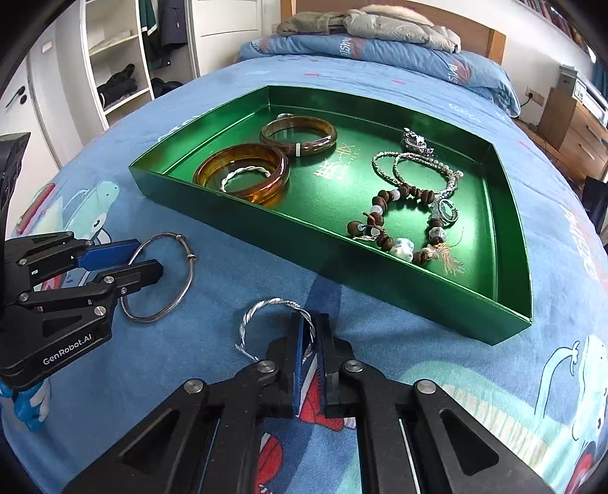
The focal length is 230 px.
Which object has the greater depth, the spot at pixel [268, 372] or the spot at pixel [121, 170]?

The spot at pixel [121, 170].

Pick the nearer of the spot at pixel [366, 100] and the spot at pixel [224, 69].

The spot at pixel [366, 100].

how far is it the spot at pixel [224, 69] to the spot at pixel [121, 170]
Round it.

83 centimeters.

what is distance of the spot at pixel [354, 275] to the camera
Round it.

11 centimeters.

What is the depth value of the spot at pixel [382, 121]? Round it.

23 centimeters.

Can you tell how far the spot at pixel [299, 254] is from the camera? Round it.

12 centimeters.

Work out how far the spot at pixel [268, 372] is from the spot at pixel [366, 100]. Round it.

28 centimeters.

